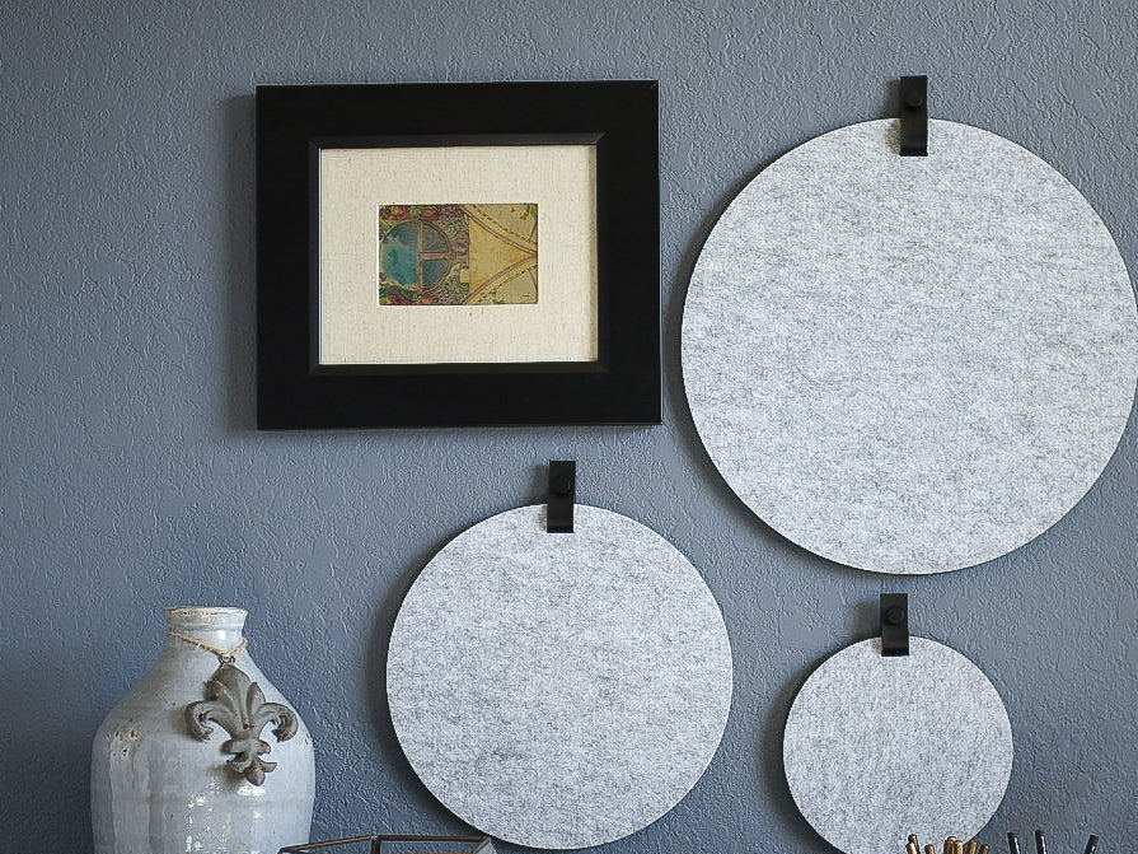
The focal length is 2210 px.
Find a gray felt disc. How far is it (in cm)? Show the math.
Position in the image: (909, 346)
Edge pixels: (683, 330), (1136, 363)
Span in the image = sqrt((1136 - 683)^2 + (363 - 330)^2) = 454 px
Real span: about 41.5 cm
Distance from the camera = focal length * real span / span in the image = 2210 * 41.5 / 454 = 202.0 cm
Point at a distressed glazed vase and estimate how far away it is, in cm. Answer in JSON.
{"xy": [193, 801], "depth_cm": 182.2}
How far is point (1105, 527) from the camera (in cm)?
202.0
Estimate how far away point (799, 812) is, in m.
2.004
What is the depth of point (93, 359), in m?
2.026
